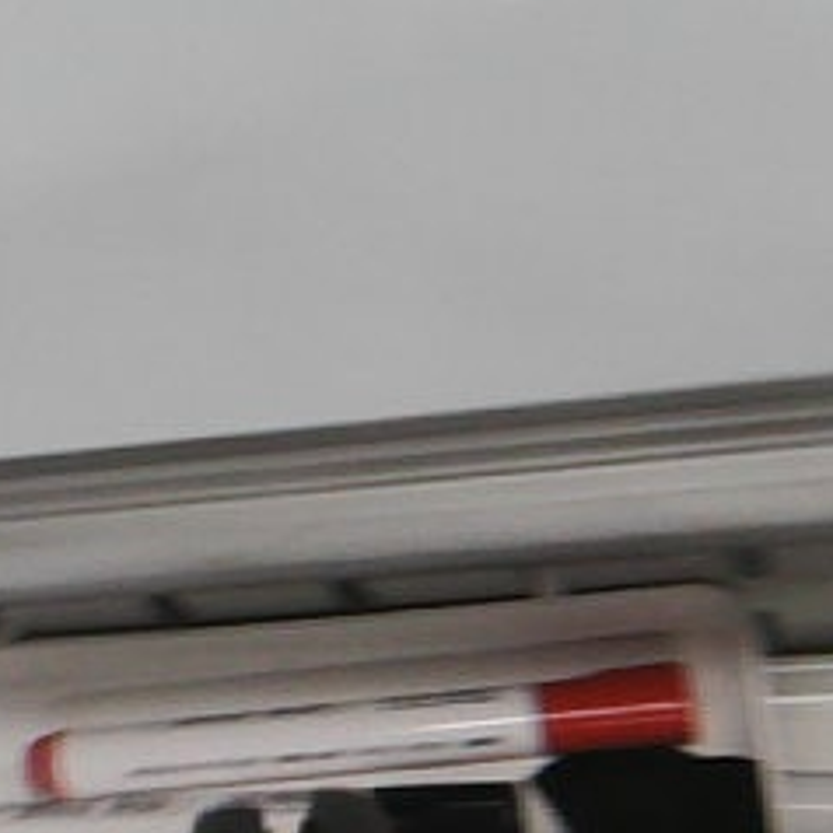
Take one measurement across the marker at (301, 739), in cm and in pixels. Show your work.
Physical span ≈ 14.3 cm
Edge pixels: (25, 767), (690, 701)
Apparent span = √((690 − 25)² + (767 − 701)²) = 668 px
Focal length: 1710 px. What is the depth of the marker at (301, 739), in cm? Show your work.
Distance from the camera = focal length × physical span / apparent span = 1710 × 14.3 / 668 = 36.6 cm
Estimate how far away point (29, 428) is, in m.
0.217
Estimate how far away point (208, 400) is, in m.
0.211
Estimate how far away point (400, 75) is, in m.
0.191
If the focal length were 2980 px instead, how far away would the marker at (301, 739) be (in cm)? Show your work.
Distance from the camera = focal length × physical span / apparent span = 2980 × 14.3 / 668 = 63.8 cm
